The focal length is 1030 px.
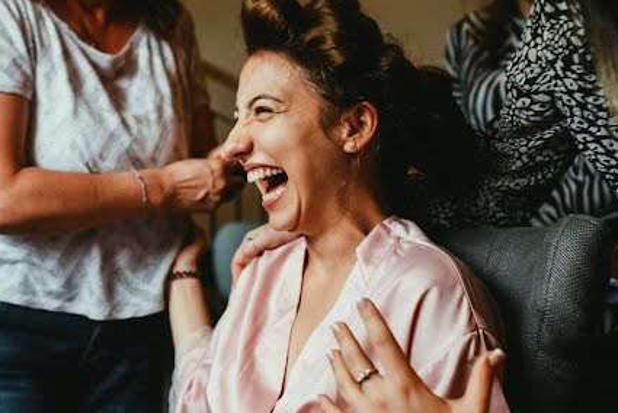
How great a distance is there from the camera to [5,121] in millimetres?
1559

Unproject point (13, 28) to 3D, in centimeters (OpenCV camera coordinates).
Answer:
(-46, -28, 159)

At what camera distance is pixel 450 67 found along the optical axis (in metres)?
2.37

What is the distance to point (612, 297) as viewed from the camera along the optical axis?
1.88 metres

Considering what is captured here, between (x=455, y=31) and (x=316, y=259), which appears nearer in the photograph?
(x=316, y=259)

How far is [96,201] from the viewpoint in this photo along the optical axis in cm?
157

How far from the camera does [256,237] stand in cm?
168

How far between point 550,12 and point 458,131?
0.88ft

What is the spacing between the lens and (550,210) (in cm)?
190

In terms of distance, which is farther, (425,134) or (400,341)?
(425,134)

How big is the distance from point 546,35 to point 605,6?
0.44 ft

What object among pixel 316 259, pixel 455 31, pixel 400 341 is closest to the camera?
pixel 400 341

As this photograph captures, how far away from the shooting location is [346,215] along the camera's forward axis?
62.5 inches

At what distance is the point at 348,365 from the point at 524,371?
16.7 inches

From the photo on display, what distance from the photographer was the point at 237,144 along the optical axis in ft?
5.14

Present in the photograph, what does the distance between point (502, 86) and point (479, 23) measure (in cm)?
35

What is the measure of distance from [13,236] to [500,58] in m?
1.11

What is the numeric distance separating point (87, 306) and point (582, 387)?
0.76 meters

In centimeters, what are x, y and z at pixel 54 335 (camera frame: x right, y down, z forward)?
(-40, 20, 161)

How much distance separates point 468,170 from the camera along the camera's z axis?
5.46ft

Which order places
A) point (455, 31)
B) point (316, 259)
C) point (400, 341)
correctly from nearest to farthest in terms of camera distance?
point (400, 341) < point (316, 259) < point (455, 31)

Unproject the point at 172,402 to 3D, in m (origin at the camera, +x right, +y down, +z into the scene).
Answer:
(-0.22, 0.32, 1.69)

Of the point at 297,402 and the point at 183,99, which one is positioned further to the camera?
the point at 183,99
